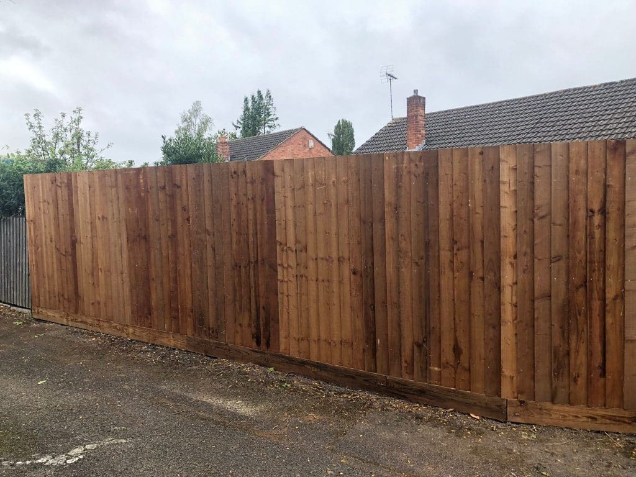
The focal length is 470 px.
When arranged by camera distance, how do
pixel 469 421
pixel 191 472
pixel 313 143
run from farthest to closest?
pixel 313 143 > pixel 469 421 > pixel 191 472

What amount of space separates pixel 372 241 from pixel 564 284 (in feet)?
4.83

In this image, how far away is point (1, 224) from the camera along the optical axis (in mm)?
8039

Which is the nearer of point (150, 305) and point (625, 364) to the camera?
point (625, 364)

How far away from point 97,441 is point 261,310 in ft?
6.16

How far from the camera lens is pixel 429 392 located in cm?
377

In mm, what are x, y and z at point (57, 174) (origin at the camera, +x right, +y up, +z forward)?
(-3659, 894, 6645)

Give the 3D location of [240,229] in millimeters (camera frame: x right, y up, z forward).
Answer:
(-796, 93, 4867)

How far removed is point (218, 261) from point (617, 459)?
379cm

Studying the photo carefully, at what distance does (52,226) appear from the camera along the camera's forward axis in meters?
6.87

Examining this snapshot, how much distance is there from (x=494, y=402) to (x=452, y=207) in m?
1.47

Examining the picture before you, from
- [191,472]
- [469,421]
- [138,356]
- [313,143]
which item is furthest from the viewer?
[313,143]

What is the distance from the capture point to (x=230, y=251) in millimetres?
4969

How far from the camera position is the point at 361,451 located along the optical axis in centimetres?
311

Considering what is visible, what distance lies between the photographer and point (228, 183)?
4.91m

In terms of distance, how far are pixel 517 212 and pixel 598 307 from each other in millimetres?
822

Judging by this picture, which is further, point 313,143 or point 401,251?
point 313,143

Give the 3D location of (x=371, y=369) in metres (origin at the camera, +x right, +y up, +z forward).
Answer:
(0.46, -1.13, 4.09)

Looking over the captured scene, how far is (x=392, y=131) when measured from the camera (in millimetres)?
18922

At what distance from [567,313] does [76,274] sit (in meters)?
6.10

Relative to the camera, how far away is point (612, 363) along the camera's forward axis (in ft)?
10.4

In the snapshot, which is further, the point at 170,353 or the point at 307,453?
the point at 170,353

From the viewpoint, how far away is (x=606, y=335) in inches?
125
